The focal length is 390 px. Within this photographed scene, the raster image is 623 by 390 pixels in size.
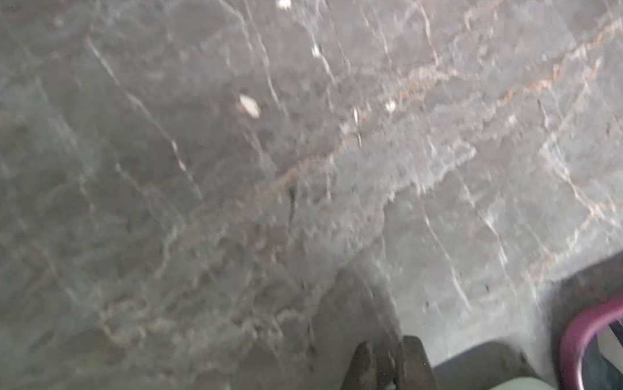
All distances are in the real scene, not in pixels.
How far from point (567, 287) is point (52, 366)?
0.13m

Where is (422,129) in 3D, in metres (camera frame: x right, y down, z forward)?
(0.031, -0.017, 0.101)

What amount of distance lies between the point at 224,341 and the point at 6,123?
66 millimetres

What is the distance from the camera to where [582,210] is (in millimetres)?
103

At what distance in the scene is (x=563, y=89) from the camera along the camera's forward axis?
0.334 feet

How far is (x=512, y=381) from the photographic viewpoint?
10.0 cm

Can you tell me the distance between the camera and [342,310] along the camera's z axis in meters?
0.10

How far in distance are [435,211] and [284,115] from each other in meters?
0.05

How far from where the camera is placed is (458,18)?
101 millimetres

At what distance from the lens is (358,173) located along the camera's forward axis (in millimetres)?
101

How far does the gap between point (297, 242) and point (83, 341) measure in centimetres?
4.9

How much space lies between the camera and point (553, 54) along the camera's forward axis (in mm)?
102

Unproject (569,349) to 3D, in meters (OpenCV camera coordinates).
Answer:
(0.069, 0.039, 0.097)

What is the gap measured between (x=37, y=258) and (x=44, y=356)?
0.02 metres

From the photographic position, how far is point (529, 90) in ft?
0.33

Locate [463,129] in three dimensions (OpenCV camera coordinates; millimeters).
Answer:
(43, -17, 101)

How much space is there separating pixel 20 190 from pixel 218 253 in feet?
0.14

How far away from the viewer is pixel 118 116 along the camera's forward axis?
9.9 centimetres
